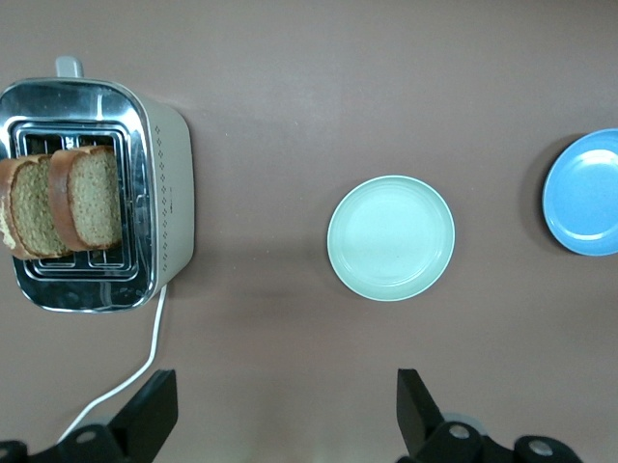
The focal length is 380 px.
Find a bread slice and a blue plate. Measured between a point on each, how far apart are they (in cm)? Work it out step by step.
Bread slice: pixel (84, 197), depth ≈ 36.2 cm
Blue plate: pixel (580, 193), depth ≈ 58.6 cm
Offset across the image ≈ 64.7 cm
Depth offset = 58.6 - 36.2 = 22.4 cm
Total distance = √(offset across the image² + depth offset²) = √(64.7² + 22.4²) = 68.5 cm
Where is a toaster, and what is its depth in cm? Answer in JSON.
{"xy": [68, 111], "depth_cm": 36.7}
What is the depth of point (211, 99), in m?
0.544
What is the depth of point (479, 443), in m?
0.099
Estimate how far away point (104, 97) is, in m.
0.367
